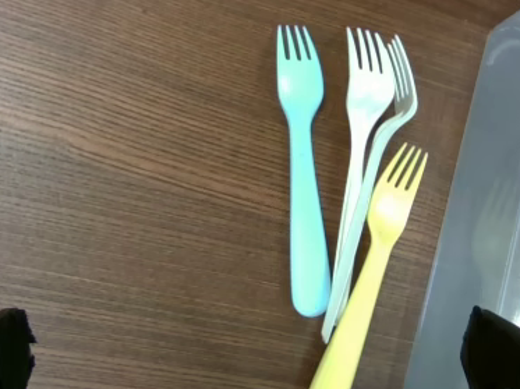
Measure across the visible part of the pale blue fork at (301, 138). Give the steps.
Physical span ≈ 15.8 cm
Edge pixels: (298, 26), (308, 316)
Span in pixels = √((308 - 298)² + (316 - 26)²) = 290 px
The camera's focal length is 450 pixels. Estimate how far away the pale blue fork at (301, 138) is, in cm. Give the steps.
Distance = focal length × physical span / span in pixels = 450 × 15.8 / 290 = 24.5 cm
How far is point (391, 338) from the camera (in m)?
0.254
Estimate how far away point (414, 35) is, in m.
0.273
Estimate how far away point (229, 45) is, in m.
0.246
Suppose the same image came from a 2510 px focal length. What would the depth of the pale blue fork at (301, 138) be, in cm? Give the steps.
Distance = focal length × physical span / span in pixels = 2510 × 15.8 / 290 = 136.8 cm
